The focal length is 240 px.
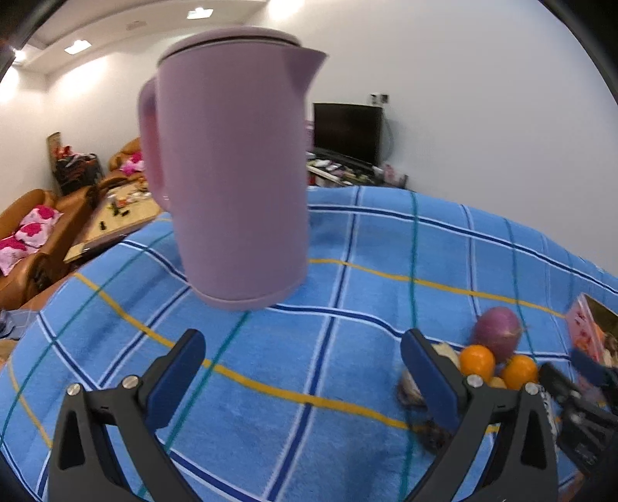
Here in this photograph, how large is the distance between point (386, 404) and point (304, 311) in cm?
10.6

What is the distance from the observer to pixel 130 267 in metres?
0.213

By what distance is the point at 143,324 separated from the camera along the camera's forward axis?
0.178 meters

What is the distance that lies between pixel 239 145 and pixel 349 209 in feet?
0.595

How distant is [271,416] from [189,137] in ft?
0.624

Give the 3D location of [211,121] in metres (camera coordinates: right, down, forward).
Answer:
(-0.058, -0.091, 0.122)

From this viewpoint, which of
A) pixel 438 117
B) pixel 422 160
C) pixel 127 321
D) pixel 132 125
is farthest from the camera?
pixel 132 125

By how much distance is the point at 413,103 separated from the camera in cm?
115.9

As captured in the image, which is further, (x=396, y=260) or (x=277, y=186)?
(x=396, y=260)

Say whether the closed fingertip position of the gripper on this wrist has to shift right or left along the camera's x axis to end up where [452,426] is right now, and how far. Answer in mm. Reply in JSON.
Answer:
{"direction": "right", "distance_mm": 51}

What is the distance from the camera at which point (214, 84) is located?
4.19 inches

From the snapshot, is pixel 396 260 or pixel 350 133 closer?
pixel 396 260

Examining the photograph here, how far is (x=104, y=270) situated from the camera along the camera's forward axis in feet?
0.659

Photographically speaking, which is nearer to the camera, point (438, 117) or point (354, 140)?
point (438, 117)

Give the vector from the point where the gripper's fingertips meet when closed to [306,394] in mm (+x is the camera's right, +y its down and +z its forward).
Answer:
(3, 51, 8)

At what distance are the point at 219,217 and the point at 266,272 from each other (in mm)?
62

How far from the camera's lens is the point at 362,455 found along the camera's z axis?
0.104m

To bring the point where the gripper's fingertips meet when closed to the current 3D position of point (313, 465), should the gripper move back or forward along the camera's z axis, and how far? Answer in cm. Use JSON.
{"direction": "back", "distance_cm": 3.2}

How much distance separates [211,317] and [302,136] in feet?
0.566

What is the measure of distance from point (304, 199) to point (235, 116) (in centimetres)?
9.7

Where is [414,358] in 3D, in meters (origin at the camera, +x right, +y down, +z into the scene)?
(0.050, 0.042, 0.092)

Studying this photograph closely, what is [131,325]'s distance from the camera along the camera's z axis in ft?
0.568

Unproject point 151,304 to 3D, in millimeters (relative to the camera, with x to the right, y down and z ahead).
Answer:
(-149, 40, 197)

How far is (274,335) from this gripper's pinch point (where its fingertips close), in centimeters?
6.5

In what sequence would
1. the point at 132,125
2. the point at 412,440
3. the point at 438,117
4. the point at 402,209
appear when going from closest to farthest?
the point at 412,440
the point at 402,209
the point at 438,117
the point at 132,125

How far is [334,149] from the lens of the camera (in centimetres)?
179.1

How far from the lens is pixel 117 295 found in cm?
18.4
